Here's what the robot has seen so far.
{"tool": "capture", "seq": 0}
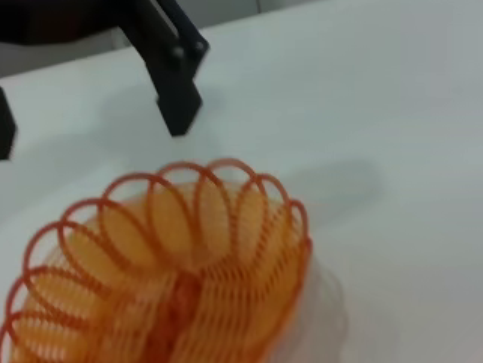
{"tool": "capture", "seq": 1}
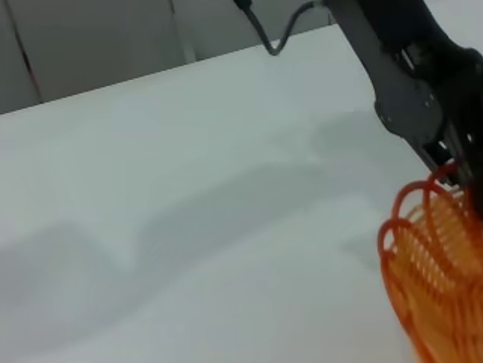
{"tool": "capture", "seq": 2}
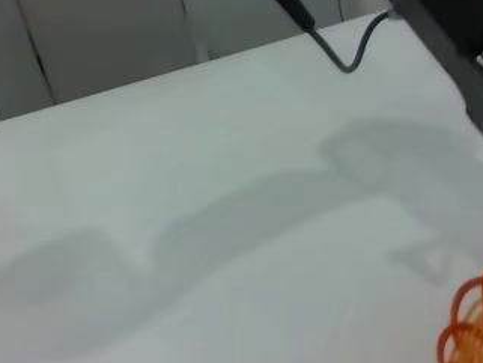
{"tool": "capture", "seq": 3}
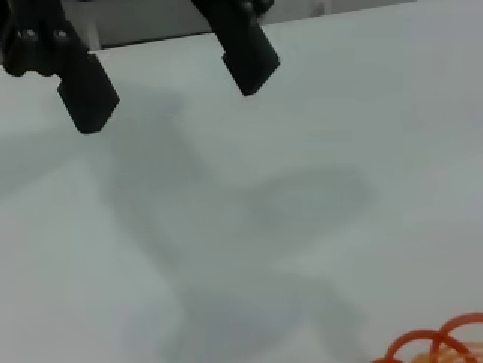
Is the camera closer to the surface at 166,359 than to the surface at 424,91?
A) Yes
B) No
A

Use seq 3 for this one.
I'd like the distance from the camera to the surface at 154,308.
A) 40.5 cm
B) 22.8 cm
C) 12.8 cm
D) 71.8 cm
A

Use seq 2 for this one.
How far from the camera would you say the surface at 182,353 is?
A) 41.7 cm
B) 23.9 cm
A

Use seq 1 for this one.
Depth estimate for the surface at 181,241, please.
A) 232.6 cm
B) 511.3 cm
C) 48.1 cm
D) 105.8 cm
C

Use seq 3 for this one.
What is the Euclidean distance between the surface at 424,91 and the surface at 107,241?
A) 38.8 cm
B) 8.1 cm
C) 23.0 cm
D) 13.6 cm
C

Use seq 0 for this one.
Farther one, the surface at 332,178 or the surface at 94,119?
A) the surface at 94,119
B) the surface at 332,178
A

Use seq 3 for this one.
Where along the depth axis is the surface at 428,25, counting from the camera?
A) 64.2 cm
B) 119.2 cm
A

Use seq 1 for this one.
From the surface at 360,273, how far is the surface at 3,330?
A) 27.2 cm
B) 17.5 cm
B

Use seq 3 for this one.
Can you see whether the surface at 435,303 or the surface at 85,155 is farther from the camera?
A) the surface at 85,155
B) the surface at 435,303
A

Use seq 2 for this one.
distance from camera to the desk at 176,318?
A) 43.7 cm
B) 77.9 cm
A

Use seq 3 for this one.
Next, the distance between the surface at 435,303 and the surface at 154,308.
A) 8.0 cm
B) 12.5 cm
B

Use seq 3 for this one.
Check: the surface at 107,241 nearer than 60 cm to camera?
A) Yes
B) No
A

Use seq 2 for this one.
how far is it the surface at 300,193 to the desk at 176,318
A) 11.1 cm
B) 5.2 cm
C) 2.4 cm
A

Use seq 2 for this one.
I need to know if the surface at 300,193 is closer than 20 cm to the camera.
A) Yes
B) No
B

